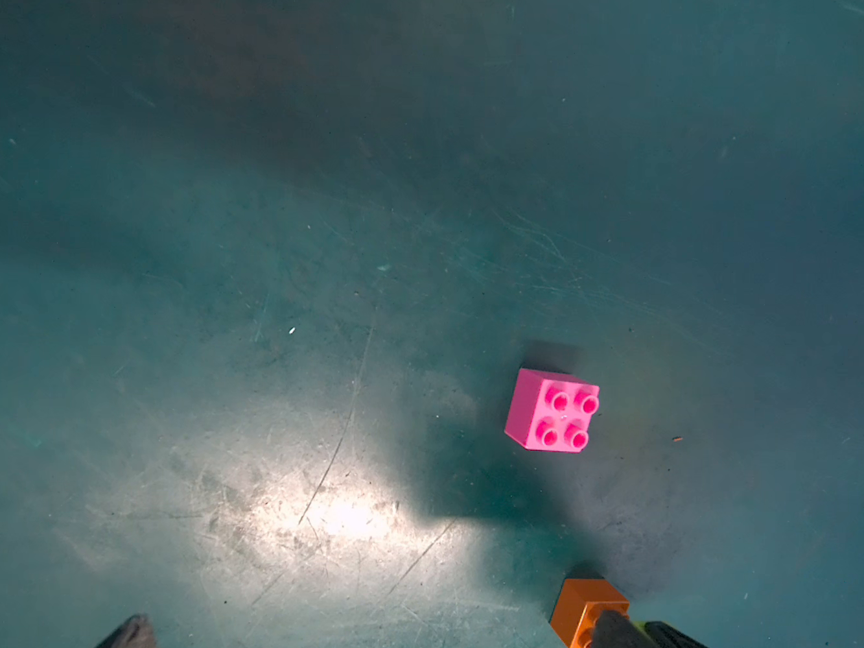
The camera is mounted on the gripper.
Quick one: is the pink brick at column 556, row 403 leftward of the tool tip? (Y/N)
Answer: N
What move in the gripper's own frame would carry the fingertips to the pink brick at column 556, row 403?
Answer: 83 millimetres right / 22 millimetres down / 107 millimetres forward
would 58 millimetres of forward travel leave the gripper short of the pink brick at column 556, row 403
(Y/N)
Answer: Y
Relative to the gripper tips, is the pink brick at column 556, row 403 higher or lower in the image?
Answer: higher
